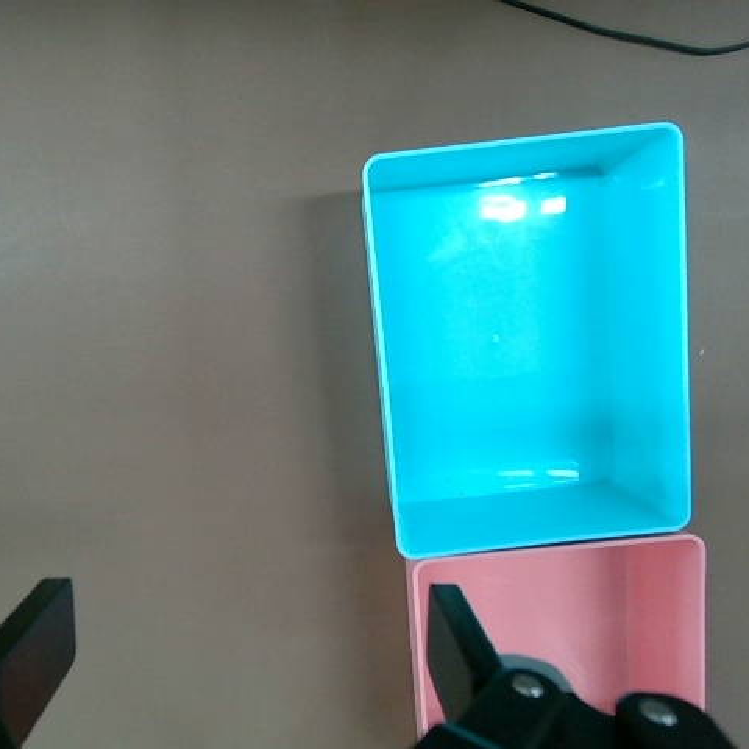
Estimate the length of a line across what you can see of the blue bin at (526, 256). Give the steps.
Physical size ~ 25.0 cm
Edges: (378, 355), (686, 327)
Apparent size = sqrt((686 - 378)**2 + (355 - 327)**2) = 309 px
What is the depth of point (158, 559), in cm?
59.4
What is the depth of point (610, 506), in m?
0.535
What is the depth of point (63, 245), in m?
0.555
